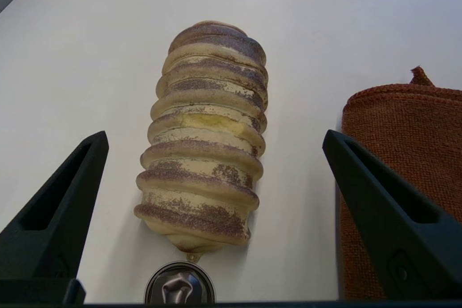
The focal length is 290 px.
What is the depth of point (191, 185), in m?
0.135
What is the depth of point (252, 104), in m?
0.159
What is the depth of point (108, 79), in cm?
23.3
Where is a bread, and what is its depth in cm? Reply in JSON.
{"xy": [204, 139], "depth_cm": 14.6}
